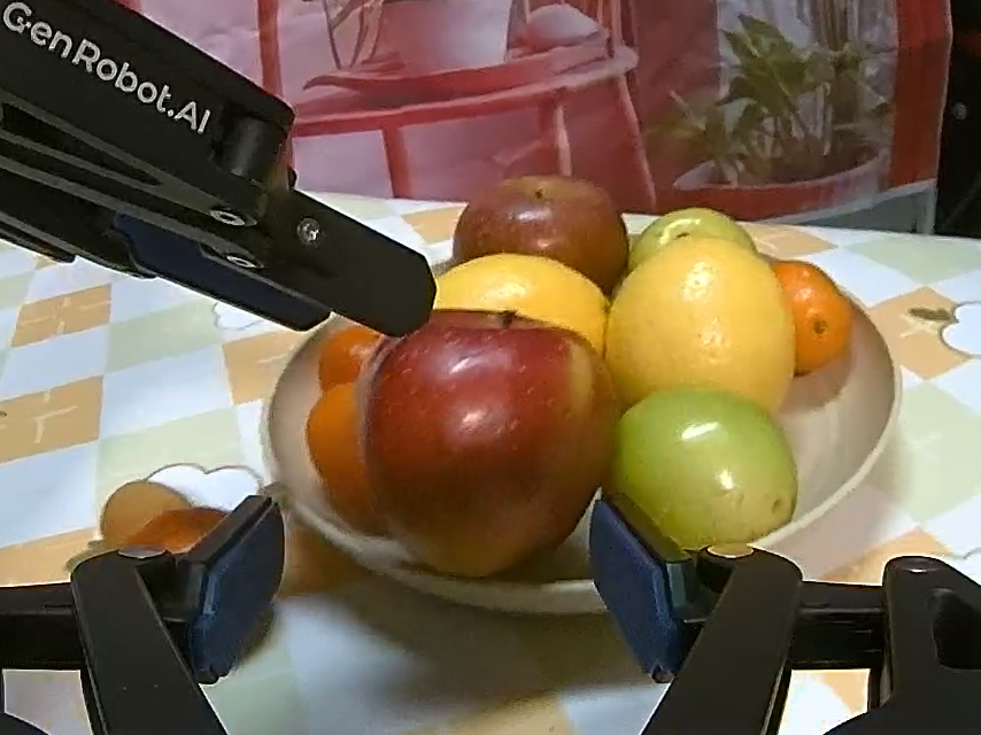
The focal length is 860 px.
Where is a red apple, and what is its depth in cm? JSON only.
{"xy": [485, 411], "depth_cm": 17.0}
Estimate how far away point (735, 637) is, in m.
0.08
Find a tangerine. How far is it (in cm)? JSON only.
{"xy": [823, 312], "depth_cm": 24.9}
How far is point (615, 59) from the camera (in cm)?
95.3
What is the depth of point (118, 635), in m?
0.08
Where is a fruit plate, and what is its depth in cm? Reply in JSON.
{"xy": [842, 411], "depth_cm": 24.4}
